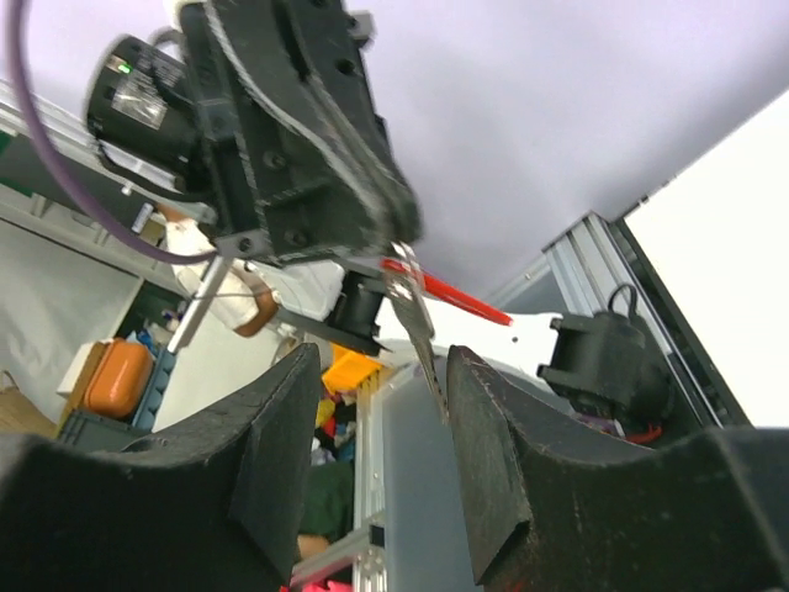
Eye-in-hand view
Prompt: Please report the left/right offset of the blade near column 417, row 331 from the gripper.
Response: 1.0 cm right

